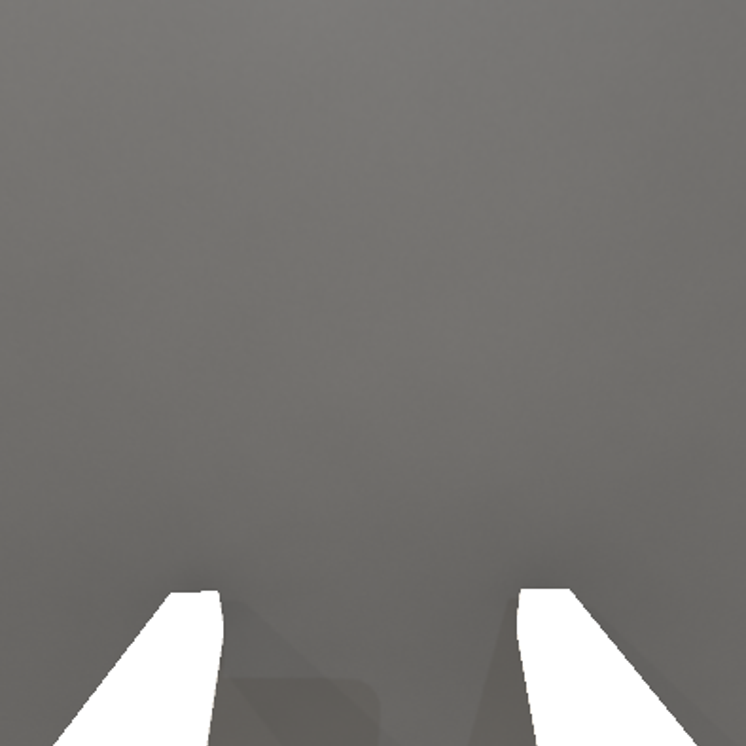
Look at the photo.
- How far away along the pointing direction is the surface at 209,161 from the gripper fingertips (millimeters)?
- 6 millimeters more.
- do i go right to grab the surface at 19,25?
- no
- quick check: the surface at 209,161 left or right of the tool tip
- It's left for the surface at 209,161.
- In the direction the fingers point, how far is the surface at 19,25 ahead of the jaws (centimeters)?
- Something like 0.7 centimeters.
